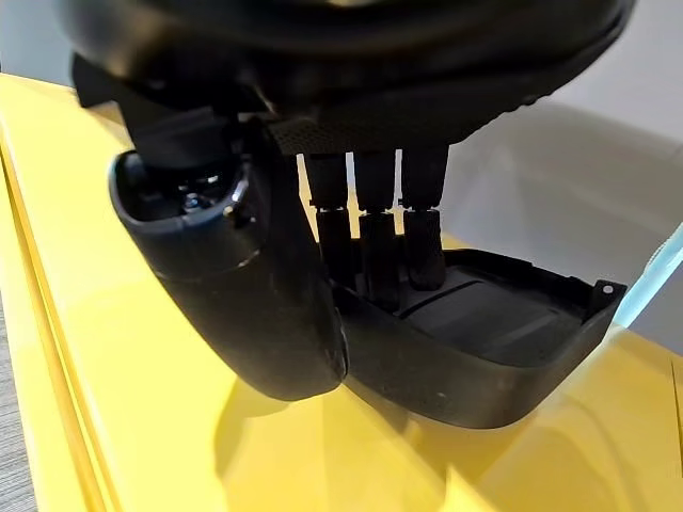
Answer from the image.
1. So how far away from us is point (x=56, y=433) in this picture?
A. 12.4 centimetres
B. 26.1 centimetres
A.
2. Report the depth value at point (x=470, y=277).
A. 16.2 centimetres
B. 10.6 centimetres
A.
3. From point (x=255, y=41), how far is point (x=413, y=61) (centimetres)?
2.5 centimetres.
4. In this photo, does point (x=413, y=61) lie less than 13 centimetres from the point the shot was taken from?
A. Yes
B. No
A.
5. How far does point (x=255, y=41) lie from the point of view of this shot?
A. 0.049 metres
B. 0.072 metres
A.
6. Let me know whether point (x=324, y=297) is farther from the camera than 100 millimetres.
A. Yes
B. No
B.
